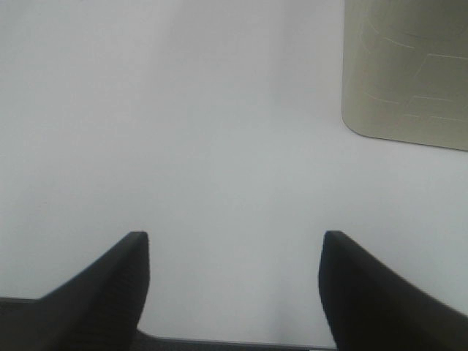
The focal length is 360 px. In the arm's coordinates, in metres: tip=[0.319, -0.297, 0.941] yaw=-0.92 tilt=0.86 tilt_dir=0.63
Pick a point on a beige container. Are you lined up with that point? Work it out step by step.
Beige container: pixel (406, 69)
Where the gripper would land, going straight down: (223, 320)
Offset right in the image: about 0.157 m
Offset up in the image: about 0.195 m
Image right, in the arm's axes = (cos(yaw), sin(yaw)) = (cos(-0.92), sin(-0.92)) = (0.606, -0.796)
Image up, in the arm's axes = (-sin(yaw), cos(yaw)) = (0.796, 0.606)
Move = offset right * image right + offset up * image up = 0.157 * (0.606, -0.796) + 0.195 * (0.796, 0.606) = (0.250, -0.007) m
Target = tip + move = (0.319, -0.297) + (0.250, -0.007) = (0.569, -0.304) m
Distance to move = sqrt(0.250^2 + (-0.007)^2) = 0.250 m
Lined up (within 0.02 m)? 0.250 >= 0.02, so no
